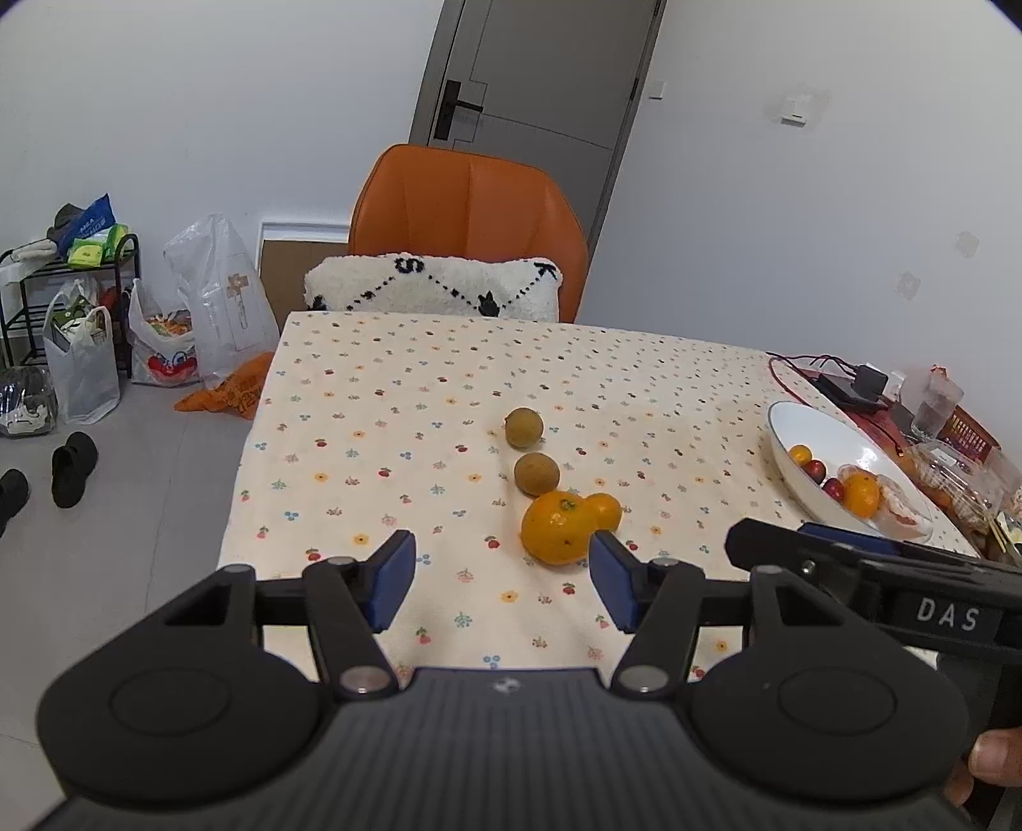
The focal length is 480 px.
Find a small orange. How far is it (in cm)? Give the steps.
Position in the image: (605, 510)
Endpoints: (597, 492), (614, 530)
Apparent size = √((614 - 597)² + (530 - 492)²) = 42 px
Actual size ≈ 2.3 cm
Depth = focal length × actual size / apparent size = 480 × 2.3 / 42 = 26.3 cm
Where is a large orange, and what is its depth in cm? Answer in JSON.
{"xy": [554, 528], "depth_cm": 22.9}
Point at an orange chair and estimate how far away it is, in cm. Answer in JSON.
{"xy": [468, 224], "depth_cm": 87.7}
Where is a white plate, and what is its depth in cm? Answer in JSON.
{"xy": [824, 432], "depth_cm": 43.1}
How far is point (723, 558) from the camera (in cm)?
27.3
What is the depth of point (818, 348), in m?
1.07
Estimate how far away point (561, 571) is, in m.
0.24
